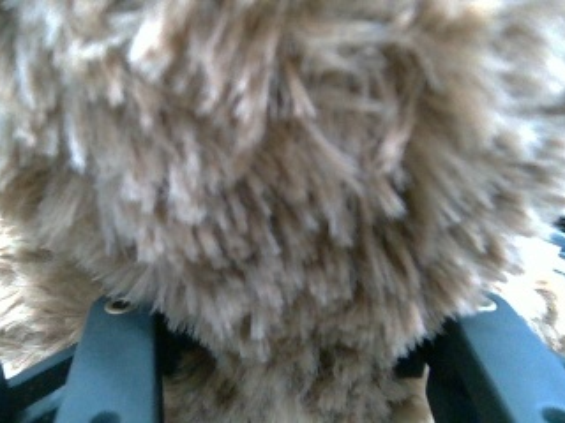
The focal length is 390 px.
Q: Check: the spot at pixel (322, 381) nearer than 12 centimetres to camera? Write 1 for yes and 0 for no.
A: 1
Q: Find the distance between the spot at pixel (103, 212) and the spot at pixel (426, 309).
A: approx. 5.4 centimetres
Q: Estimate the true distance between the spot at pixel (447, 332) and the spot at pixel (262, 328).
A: approx. 3.4 centimetres
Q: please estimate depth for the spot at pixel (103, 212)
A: approx. 5.7 centimetres
